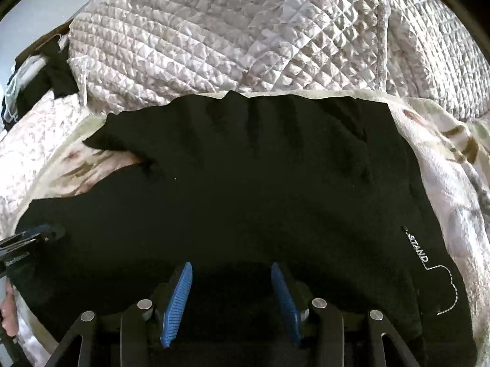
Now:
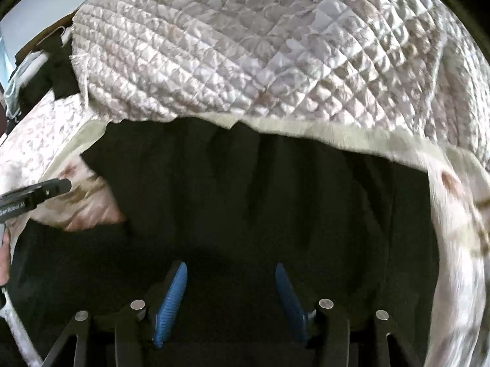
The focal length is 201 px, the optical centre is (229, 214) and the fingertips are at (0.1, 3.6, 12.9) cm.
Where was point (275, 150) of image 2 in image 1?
[262, 104]
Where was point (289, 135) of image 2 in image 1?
[273, 95]
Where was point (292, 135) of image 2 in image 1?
[274, 95]
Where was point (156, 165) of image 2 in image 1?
[159, 135]
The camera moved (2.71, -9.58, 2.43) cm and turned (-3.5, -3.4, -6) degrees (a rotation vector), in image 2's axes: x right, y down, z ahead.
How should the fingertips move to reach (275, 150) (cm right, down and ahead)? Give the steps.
In image 1: (262, 104)
Lens distortion: too large to triangulate
Estimated depth ≈ 21.8 cm
Right of the camera ≈ 5.3 cm
Down from the camera ≈ -7.3 cm
From the fingertips = (right, down, depth) − fingertips = (5.3, -7.3, 21.8) − (0.1, 3.6, 12.9) = (5.2, -10.9, 8.9) cm
Between the fingers? no
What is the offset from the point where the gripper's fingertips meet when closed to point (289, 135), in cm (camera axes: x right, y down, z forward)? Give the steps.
In image 1: (273, 95)
Lens distortion: too large to triangulate
Estimated depth ≈ 24.1 cm
Right of the camera ≈ 7.9 cm
Down from the camera ≈ -10.4 cm
From the fingertips = (right, down, depth) − fingertips = (7.9, -10.4, 24.1) − (0.1, 3.6, 12.9) = (7.8, -14.0, 11.2) cm
Between the fingers? no
